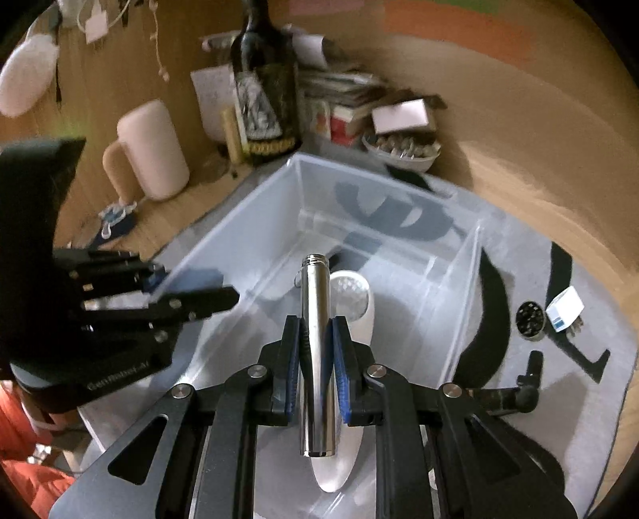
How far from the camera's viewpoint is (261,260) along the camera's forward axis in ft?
0.70

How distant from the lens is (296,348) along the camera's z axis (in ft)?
0.32

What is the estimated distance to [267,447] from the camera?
131 millimetres

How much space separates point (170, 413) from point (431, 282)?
0.691 feet

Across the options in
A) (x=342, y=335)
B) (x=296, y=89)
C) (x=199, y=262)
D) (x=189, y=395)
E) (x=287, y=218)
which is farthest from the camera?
(x=296, y=89)

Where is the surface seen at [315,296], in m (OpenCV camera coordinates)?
(0.001, 0.016, 0.121)

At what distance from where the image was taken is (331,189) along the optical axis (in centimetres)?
20.5

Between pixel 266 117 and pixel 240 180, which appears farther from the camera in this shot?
pixel 240 180

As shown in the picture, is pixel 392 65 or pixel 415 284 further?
pixel 392 65

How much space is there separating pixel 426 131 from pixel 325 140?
0.14m

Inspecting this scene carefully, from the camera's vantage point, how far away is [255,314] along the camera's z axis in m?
0.20

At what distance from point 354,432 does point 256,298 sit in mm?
132

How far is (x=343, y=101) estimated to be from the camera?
0.25 m

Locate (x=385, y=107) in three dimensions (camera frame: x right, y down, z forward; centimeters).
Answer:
(9.1, -19.9, 25.7)

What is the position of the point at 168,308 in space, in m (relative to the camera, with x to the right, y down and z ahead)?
(-0.077, 0.023, 0.112)

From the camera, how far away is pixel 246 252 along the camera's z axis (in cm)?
18.9

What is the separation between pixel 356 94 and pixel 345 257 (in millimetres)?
204

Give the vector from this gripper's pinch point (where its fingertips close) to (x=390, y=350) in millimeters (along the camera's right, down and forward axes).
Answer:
(57, 28, 41)

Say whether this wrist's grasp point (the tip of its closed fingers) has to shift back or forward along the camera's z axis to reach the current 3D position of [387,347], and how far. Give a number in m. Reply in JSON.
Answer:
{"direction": "forward", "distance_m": 0.043}

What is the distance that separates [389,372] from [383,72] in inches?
15.46

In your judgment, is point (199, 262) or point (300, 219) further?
point (300, 219)

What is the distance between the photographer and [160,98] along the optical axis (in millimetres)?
264

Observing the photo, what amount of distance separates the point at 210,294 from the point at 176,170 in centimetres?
27.5

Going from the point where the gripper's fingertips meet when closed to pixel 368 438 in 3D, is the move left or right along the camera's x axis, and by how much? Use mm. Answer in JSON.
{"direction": "right", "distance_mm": 36}

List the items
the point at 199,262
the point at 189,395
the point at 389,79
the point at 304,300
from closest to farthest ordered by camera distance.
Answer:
the point at 189,395, the point at 304,300, the point at 199,262, the point at 389,79

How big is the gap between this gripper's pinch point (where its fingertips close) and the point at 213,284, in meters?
0.09

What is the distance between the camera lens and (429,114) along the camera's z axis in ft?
0.79
